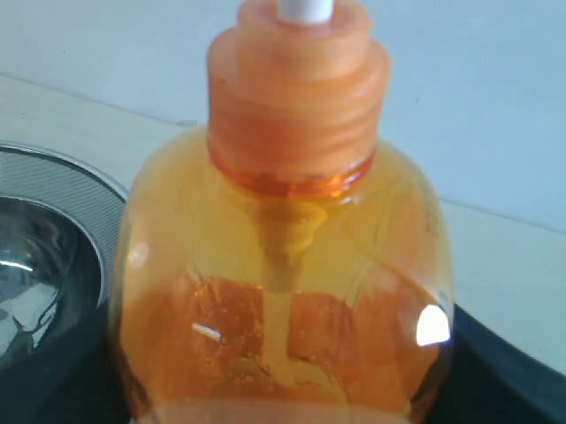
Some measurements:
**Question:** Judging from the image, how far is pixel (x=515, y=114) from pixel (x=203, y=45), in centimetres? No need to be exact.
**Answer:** 29 cm

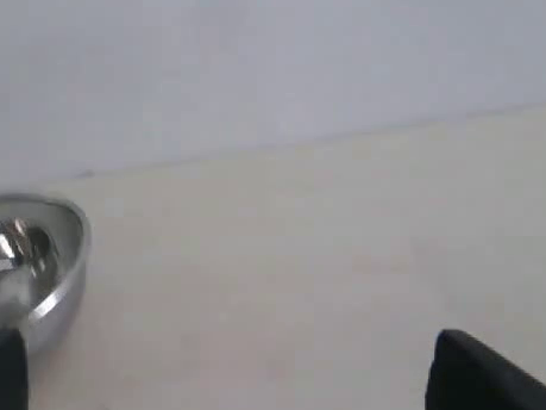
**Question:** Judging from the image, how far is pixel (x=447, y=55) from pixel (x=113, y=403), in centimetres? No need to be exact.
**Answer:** 49 cm

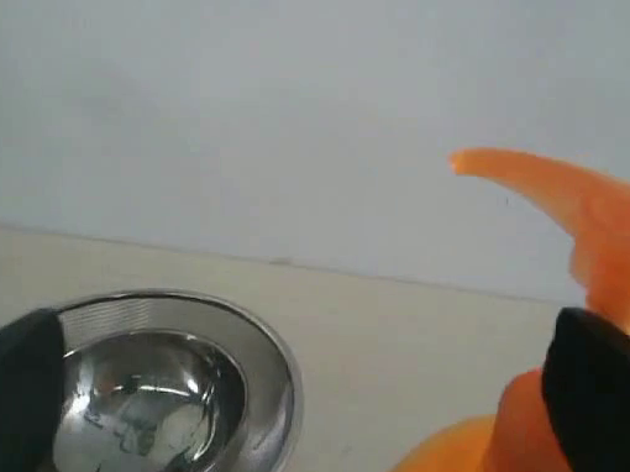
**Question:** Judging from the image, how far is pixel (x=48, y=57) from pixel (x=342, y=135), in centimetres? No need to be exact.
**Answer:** 28 cm

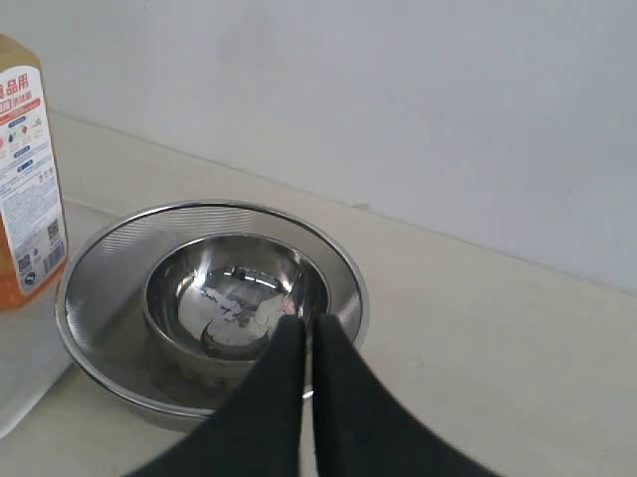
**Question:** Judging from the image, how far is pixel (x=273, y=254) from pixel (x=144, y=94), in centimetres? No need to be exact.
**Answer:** 33 cm

